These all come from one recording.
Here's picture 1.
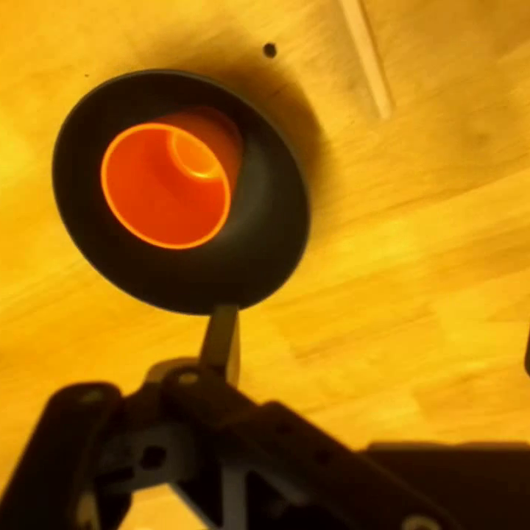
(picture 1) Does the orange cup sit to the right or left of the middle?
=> Left
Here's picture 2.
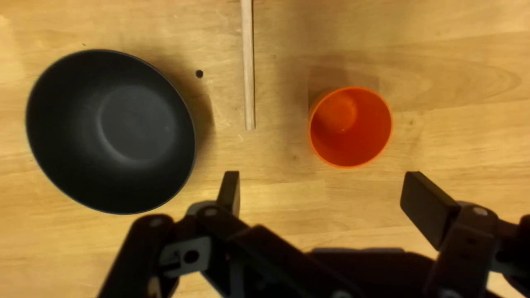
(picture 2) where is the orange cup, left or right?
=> Right
